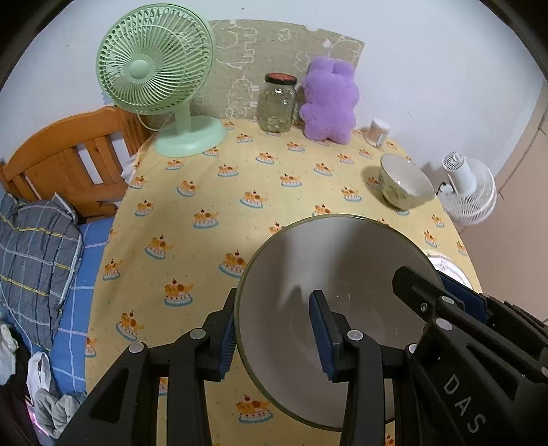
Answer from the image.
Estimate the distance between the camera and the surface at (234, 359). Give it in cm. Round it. around 20 cm
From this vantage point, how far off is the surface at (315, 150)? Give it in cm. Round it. around 44 cm
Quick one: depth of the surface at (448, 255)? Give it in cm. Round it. around 32 cm
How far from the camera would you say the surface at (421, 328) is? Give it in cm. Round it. around 10 cm
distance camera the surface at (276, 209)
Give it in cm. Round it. around 33 cm
